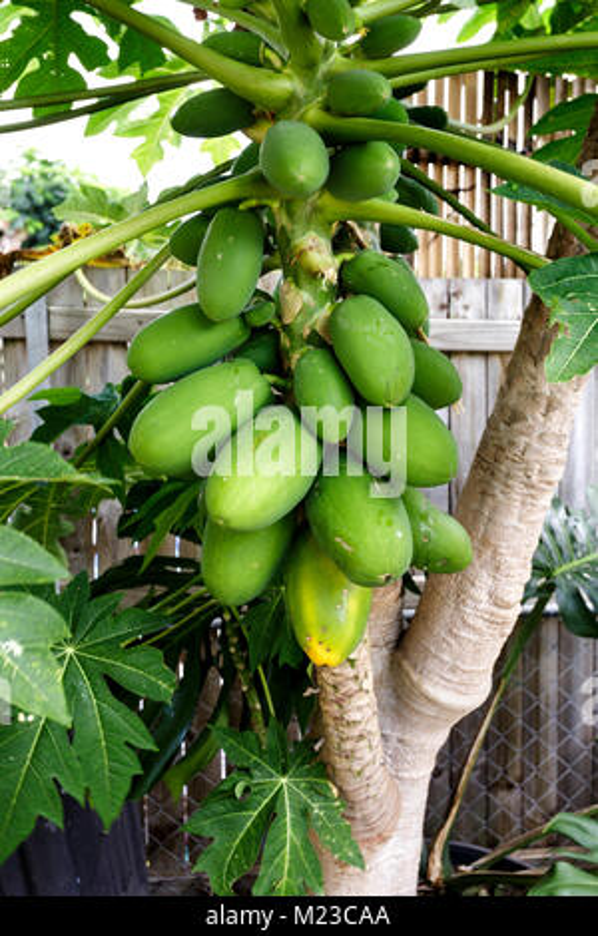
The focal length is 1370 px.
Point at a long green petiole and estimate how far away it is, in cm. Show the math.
Position in the image: (425, 226)
Edge pixels: (321, 198), (547, 261)
Apparent size = √((547 − 321)² + (261 − 198)²) = 235 px
Actual size ≈ 30.0 cm
Depth = focal length × actual size / apparent size = 1370 × 30.0 / 235 = 174.9 cm
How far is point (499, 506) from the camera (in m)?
2.096
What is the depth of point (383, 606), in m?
2.226
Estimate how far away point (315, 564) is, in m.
1.694
